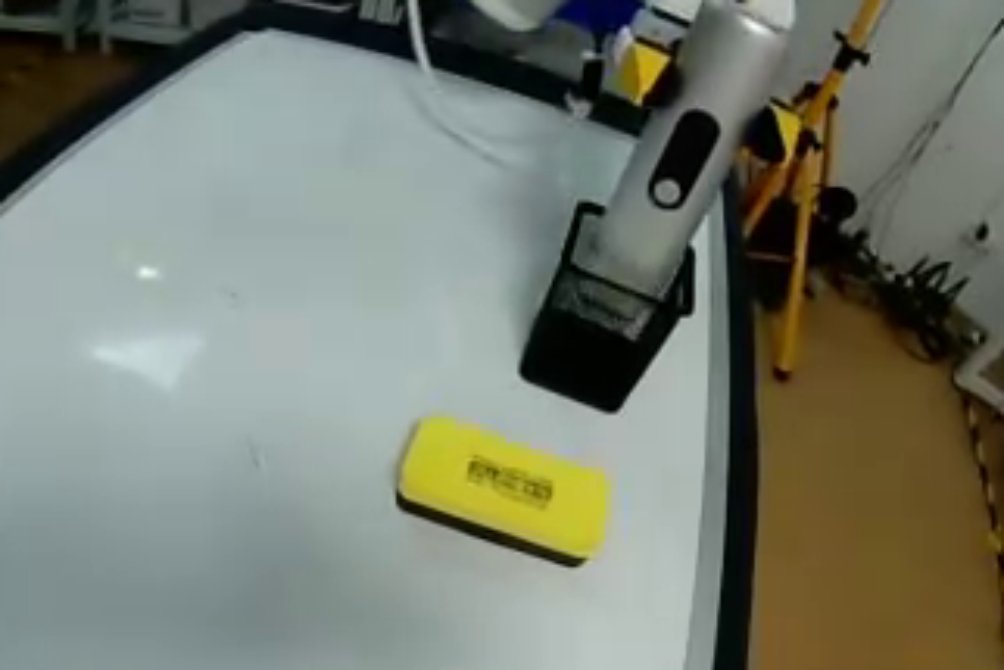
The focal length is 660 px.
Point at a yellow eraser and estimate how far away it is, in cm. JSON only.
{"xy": [522, 497], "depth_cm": 33.8}
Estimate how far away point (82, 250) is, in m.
0.402
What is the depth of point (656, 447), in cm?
41.2
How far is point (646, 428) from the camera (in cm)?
42.0
